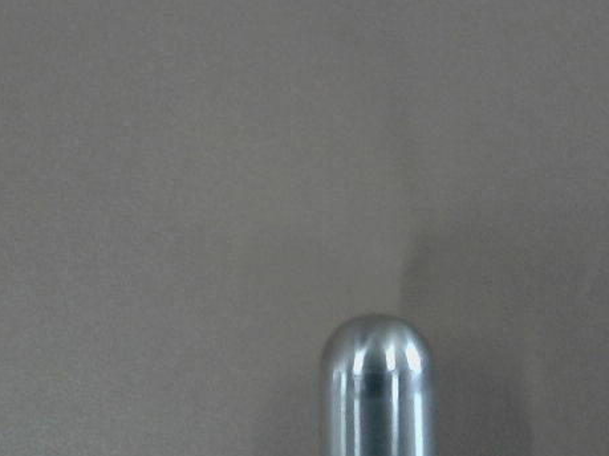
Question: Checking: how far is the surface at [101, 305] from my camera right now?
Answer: Depth: 16.4cm.

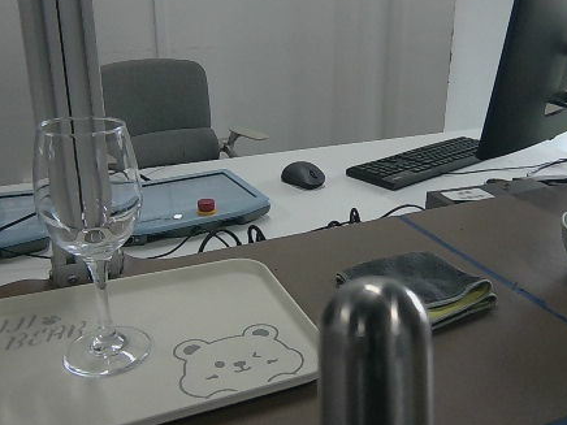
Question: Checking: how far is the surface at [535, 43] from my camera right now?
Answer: Depth: 91.9cm.

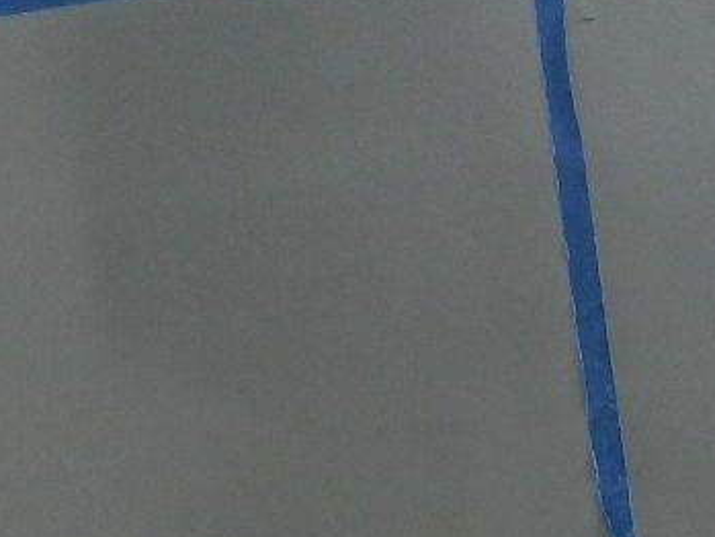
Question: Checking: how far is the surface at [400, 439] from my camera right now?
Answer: Depth: 30.8cm.

